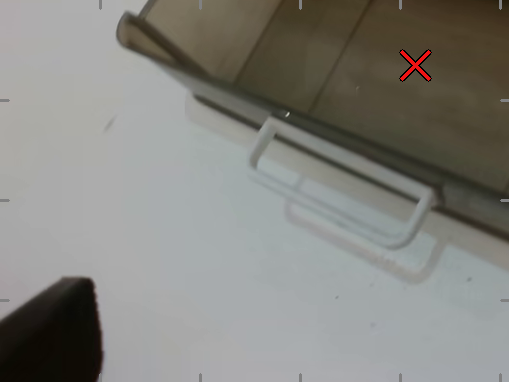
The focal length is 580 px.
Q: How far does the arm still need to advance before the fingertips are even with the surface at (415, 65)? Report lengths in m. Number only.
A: 0.273
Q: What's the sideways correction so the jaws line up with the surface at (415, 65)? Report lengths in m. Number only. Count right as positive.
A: 0.068
